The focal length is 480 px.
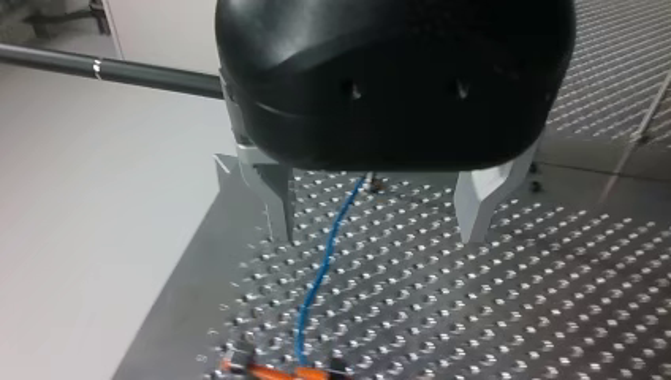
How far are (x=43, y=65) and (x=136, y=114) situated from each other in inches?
44.91

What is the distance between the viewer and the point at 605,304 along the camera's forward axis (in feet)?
1.197

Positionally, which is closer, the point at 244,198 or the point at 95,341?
the point at 244,198

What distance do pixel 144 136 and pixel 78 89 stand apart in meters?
0.429

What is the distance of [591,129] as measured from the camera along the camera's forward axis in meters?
0.547

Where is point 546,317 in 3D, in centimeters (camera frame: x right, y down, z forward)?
(15.0, 8.4, 35.0)

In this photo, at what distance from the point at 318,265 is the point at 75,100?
1.758 meters

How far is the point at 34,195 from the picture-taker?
1.432m

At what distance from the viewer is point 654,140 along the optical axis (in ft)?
1.755

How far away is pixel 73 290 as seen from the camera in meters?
1.196

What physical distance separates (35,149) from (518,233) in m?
1.648

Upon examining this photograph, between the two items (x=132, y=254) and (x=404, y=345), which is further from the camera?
(x=132, y=254)

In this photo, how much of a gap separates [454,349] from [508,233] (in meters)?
0.131

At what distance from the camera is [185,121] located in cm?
172.6

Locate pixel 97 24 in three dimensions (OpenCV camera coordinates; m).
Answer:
(-1.064, -0.774, 2.125)

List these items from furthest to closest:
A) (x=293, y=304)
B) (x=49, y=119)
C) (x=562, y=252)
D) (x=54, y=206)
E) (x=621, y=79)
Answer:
1. (x=49, y=119)
2. (x=54, y=206)
3. (x=621, y=79)
4. (x=562, y=252)
5. (x=293, y=304)

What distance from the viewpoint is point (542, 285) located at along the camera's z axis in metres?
0.372

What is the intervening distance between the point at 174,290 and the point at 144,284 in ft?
3.150

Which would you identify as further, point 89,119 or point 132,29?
point 132,29

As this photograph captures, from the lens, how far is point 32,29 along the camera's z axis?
205.2 cm

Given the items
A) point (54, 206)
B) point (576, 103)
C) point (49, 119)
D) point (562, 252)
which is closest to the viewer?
point (562, 252)

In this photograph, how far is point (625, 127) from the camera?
55.3 centimetres

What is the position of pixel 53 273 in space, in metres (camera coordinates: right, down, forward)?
(-0.730, 0.184, 1.231)
